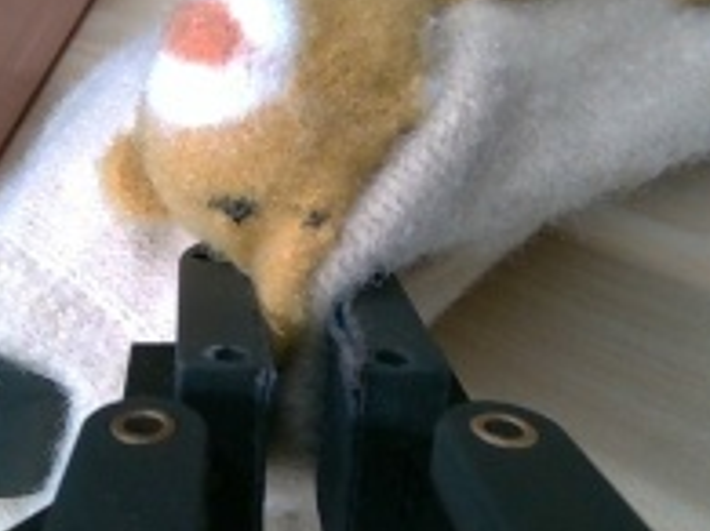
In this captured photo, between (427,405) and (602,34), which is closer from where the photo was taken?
(427,405)

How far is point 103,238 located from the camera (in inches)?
4.90

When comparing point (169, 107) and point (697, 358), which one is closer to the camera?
point (169, 107)

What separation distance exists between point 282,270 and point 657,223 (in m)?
0.080

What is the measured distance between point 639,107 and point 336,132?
4.3 centimetres

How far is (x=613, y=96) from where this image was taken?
0.390 feet

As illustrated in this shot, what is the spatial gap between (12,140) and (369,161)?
191 millimetres

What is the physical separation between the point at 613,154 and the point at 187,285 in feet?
0.213

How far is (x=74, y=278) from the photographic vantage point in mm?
125

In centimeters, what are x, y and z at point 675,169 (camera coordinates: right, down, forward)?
(5.5, -1.7, 15.3)

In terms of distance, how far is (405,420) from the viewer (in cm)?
7.2

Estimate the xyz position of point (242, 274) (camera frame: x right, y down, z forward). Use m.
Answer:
(-0.014, 0.001, 0.100)

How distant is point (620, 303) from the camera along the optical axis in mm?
149

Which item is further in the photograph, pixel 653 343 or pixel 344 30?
pixel 653 343

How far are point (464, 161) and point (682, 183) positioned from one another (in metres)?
0.057

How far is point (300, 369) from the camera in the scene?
9.5cm

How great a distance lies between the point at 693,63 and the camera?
11.8 centimetres

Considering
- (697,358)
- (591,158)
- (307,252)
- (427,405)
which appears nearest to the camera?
(427,405)

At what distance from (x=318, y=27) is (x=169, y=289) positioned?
48 millimetres

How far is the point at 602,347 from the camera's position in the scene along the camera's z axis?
14.8 centimetres

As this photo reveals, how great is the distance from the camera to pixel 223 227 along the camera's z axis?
10.1 cm

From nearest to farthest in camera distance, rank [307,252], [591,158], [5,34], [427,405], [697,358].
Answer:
1. [427,405]
2. [307,252]
3. [591,158]
4. [697,358]
5. [5,34]

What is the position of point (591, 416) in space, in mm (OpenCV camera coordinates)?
(39, 25, 145)
